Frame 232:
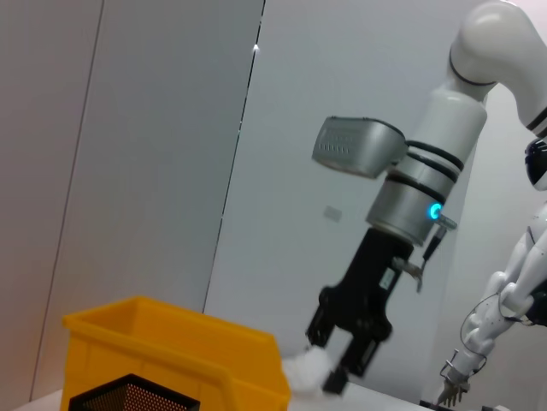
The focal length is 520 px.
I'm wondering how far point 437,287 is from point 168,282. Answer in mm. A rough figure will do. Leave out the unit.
433

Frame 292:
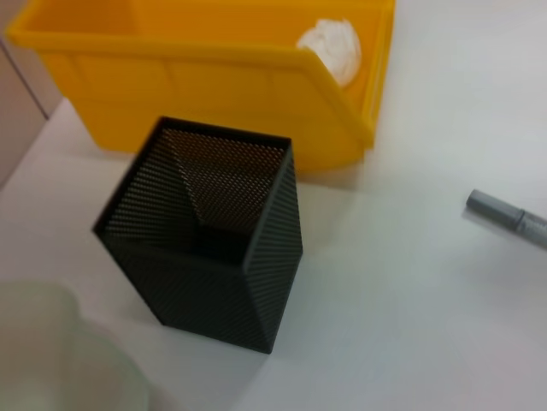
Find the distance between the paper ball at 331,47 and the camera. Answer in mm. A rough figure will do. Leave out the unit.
366

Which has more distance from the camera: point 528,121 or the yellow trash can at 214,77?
point 528,121

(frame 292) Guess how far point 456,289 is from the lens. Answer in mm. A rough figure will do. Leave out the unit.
306

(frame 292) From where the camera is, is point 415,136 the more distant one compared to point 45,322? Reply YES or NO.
YES

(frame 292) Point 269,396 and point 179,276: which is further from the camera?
point 269,396

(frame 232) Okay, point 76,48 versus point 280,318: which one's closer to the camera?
point 76,48

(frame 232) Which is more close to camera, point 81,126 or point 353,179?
point 81,126

